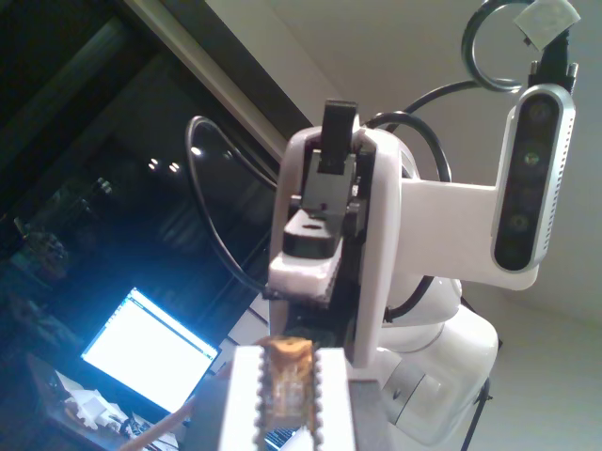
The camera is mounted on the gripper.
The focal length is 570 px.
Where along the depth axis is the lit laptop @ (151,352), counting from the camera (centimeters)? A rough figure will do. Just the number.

204

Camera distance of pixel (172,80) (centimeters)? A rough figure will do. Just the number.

247

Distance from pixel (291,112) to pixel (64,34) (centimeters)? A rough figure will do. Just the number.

94

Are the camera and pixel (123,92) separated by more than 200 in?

No.

